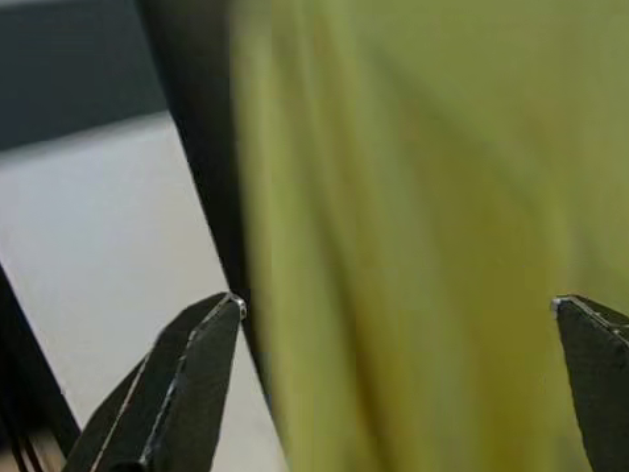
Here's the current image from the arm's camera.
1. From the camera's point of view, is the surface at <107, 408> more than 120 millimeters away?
No
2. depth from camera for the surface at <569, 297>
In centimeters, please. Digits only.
9.3
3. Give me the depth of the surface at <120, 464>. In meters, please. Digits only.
0.068
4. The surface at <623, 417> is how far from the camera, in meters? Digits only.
0.082
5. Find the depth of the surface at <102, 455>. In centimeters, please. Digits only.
6.9
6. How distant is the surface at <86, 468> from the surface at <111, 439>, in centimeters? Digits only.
0.4
